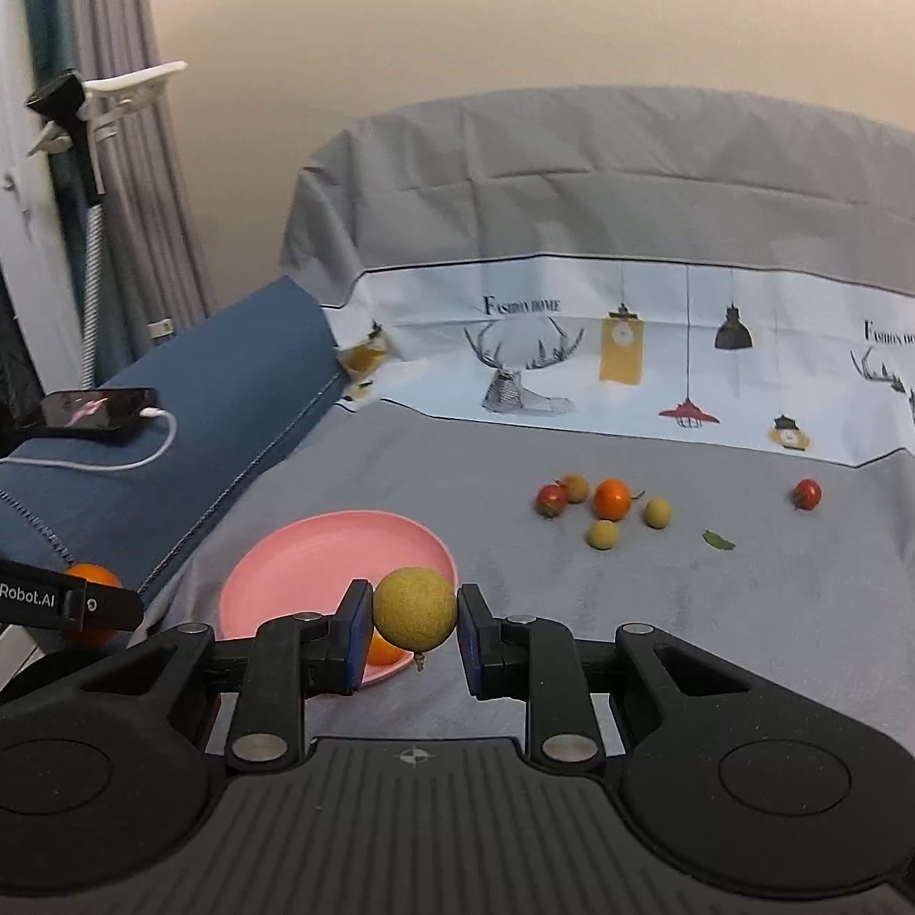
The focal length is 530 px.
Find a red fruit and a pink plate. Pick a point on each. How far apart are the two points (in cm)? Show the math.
Red fruit: pixel (552, 500), depth ≈ 50.6 cm
Pink plate: pixel (301, 566), depth ≈ 47.5 cm
Gap in the image plane ≈ 24.6 cm
Depth gap = 50.6 - 47.5 = 3.1 cm
Total distance = √(gap in the image plane² + depth gap²) = √(24.6² + 3.1²) = 24.8 cm
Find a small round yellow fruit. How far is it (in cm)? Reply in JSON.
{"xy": [602, 535], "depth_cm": 45.7}
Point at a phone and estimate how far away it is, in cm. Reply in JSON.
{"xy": [105, 411], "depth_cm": 44.0}
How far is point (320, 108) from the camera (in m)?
0.844
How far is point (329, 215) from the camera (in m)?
0.756
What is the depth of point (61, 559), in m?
0.347
